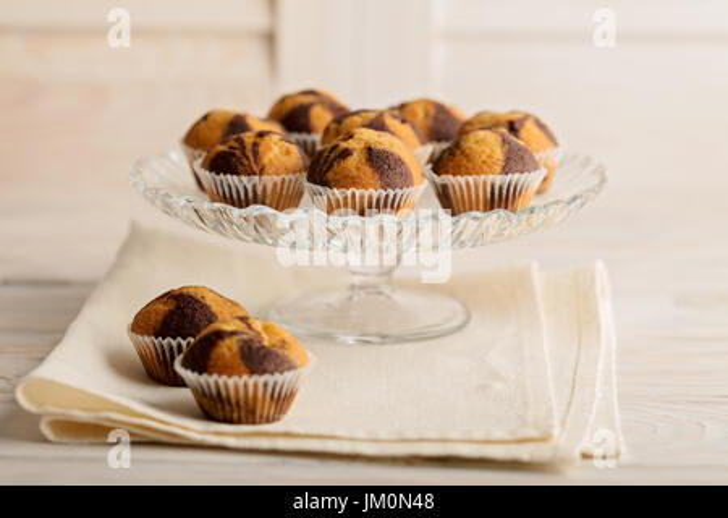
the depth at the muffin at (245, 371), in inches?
approximately 30.7 inches

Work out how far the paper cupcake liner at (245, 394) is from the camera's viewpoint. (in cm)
approximately 78.1 centimeters

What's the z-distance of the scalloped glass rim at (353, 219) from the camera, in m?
approximately 0.852 meters

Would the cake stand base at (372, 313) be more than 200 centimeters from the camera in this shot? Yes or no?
no

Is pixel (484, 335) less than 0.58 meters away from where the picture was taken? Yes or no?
no

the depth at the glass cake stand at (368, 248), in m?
approximately 0.871 meters

